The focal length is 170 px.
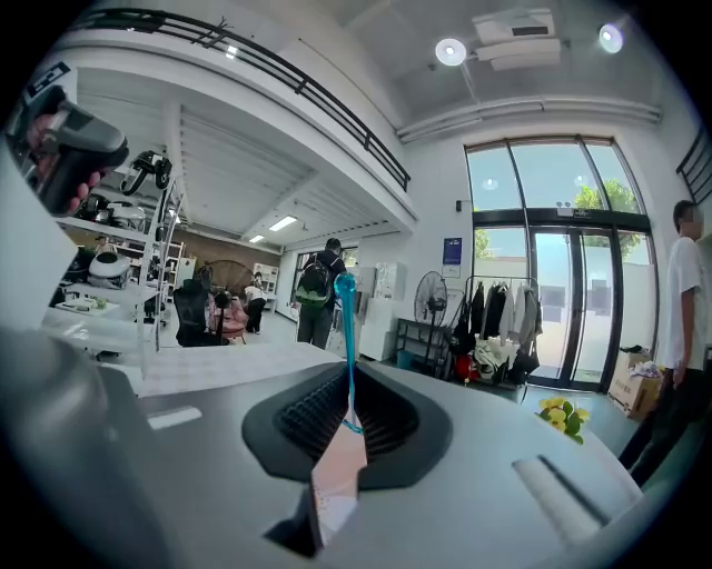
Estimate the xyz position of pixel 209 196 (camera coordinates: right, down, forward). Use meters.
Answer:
(-3.248, -1.880, 2.749)

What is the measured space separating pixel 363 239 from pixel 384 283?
150.6 cm

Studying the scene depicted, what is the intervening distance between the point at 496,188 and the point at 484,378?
124.63 inches

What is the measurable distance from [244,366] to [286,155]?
2.411 m

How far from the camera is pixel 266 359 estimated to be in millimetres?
542

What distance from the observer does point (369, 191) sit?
81.74 inches

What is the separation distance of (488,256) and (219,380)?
3315 mm

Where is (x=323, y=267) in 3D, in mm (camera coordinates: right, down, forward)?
(-328, -134, 1623)

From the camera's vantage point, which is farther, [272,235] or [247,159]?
[272,235]

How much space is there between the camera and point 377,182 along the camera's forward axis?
85.72 inches

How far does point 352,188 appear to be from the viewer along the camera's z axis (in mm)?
2022

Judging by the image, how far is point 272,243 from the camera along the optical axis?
5.461 metres

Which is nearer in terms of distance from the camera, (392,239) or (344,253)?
(392,239)

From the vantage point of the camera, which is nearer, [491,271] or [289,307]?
[491,271]

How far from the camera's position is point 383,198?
90.55 inches

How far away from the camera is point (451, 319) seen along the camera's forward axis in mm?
2379

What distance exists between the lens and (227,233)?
4901 millimetres
